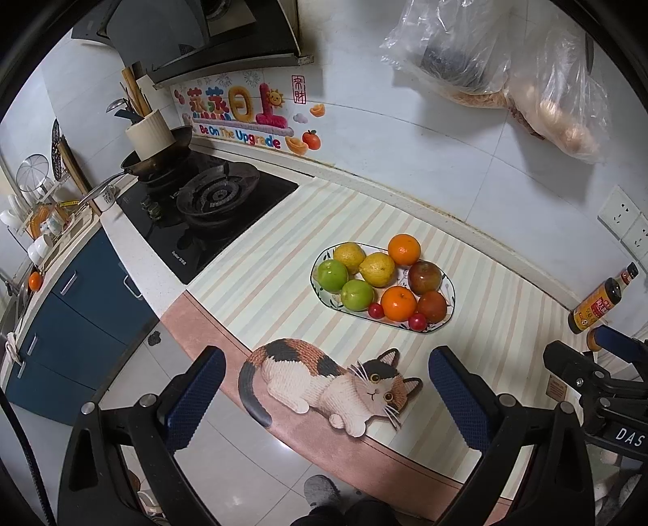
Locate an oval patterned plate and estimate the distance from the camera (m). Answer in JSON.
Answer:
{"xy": [448, 311], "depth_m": 0.412}

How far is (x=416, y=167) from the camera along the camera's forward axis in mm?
491

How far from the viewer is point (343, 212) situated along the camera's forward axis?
596mm

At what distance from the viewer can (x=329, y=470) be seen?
0.294m

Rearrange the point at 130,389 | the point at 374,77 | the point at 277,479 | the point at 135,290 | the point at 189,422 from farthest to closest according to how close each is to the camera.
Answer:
the point at 130,389 → the point at 277,479 → the point at 135,290 → the point at 374,77 → the point at 189,422

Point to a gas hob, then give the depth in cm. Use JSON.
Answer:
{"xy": [211, 211], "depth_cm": 59.1}

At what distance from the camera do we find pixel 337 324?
43.5 cm

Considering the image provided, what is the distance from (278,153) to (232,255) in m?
0.385

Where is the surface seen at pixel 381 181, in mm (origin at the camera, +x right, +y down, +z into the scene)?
(139, -234, 582)

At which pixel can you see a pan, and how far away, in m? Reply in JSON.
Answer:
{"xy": [161, 158], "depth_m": 0.649}

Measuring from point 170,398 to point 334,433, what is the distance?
33.6 cm

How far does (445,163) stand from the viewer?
0.439m

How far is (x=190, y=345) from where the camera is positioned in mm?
413

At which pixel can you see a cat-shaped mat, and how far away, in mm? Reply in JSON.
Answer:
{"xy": [328, 380], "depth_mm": 378}

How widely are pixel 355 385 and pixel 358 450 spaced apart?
110mm

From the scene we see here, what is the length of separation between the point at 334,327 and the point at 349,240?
0.674ft

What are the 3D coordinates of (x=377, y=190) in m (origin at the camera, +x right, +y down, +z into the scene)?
(0.132, -0.214, 0.599)

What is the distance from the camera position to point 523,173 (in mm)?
332

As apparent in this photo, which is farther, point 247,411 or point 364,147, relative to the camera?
point 364,147

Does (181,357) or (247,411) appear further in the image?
(181,357)

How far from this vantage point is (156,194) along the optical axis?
70.8cm
